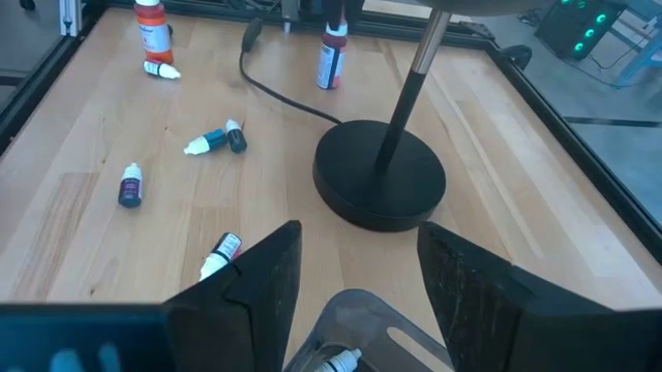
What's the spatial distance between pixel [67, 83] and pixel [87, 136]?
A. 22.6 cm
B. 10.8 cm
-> B. 10.8 cm
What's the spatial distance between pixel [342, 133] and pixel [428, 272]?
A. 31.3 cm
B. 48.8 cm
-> A. 31.3 cm
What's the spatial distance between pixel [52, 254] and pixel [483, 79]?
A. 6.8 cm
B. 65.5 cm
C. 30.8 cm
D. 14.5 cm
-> B. 65.5 cm
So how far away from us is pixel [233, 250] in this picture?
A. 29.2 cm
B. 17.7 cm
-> A. 29.2 cm
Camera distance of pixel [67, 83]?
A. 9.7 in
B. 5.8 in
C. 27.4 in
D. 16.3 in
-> D. 16.3 in
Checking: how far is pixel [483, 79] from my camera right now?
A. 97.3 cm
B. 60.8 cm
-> B. 60.8 cm
